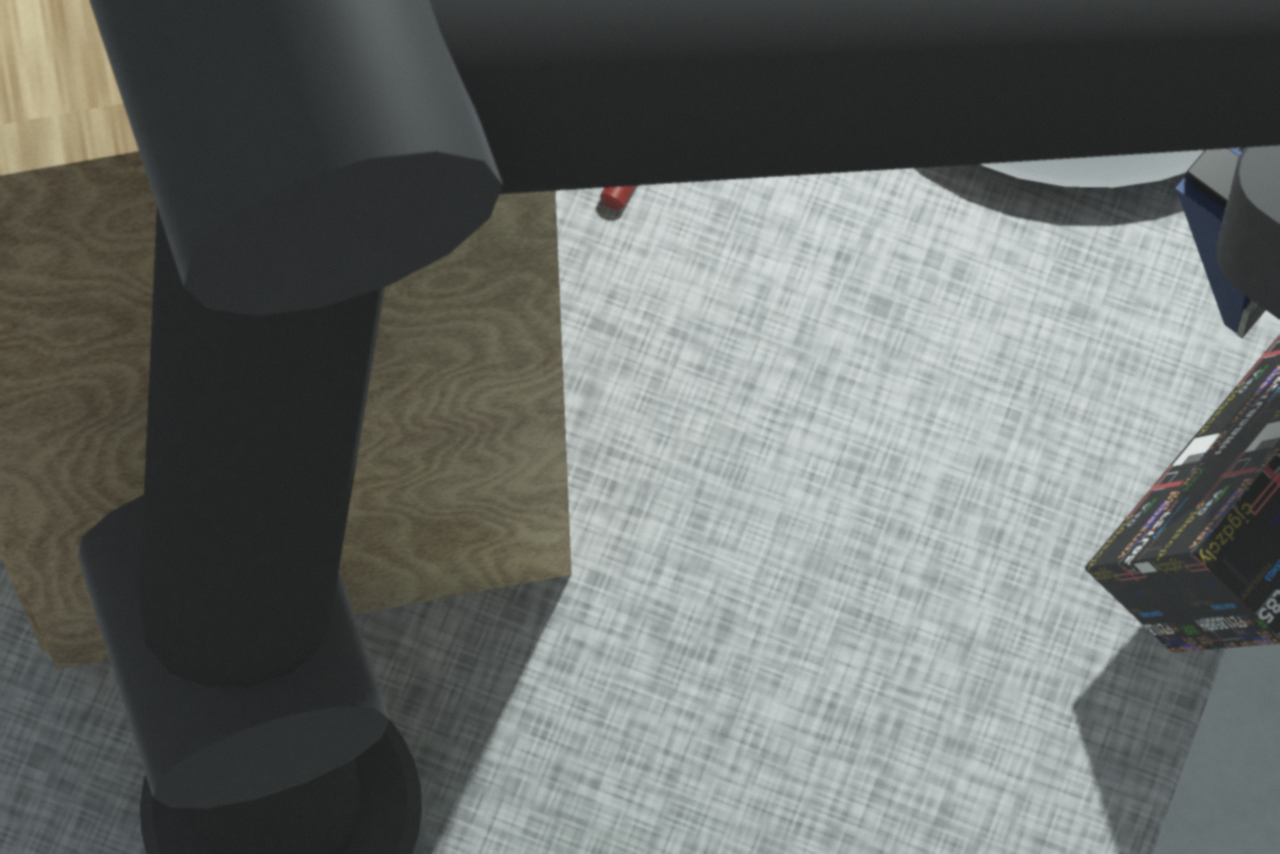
Question: depth from camera for the surface at (561,115)
(a) 0.6 metres (b) 1.2 metres (c) 0.8 metres (d) 0.4 metres
Answer: (c) 0.8 metres

Question: The surface at (198,614) closer than 2.1 metres to the lens?
(a) Yes (b) No
Answer: (a) Yes

Question: Camera-to-surface at (1129,757) range?
(a) 0.7 metres (b) 2.6 metres (c) 1.3 metres (d) 0.3 metres
Answer: (c) 1.3 metres

Question: camera to the surface at (542,562) distance pls
(a) 1.3 metres (b) 2.1 metres
Answer: (a) 1.3 metres

Question: Between the surface at (117,99) and the surface at (176,842), which is further from where the shot was taken?
(a) the surface at (117,99) (b) the surface at (176,842)
Answer: (b) the surface at (176,842)

Question: What's the camera's distance to the surface at (369,790)?
(a) 1.3 metres (b) 0.7 metres
Answer: (a) 1.3 metres

